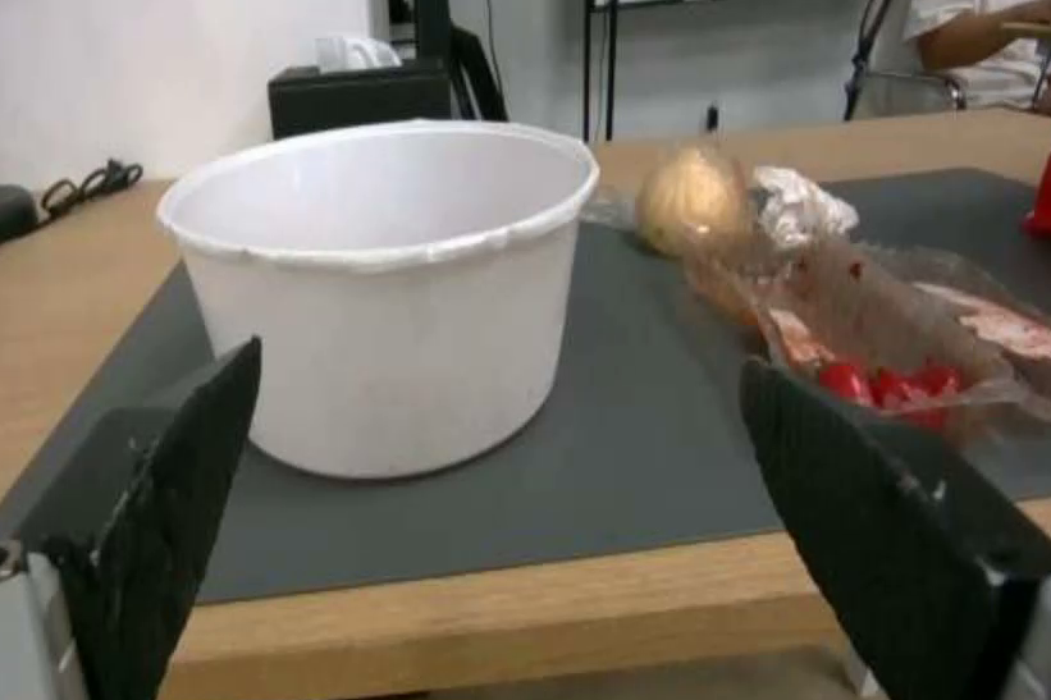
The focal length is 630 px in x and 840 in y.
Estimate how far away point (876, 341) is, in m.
0.343
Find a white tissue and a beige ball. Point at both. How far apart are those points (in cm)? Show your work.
White tissue: pixel (798, 214), depth ~ 48.2 cm
Beige ball: pixel (691, 207), depth ~ 46.3 cm
Difference in the image plane ~ 9.1 cm
Depth difference = 48.2 - 46.3 = 1.9 cm
Distance = sqrt(difference in the image plane**2 + depth difference**2) = sqrt(9.1**2 + 1.9**2) = 9.3 cm
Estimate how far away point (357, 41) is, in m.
0.717
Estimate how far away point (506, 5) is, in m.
2.759
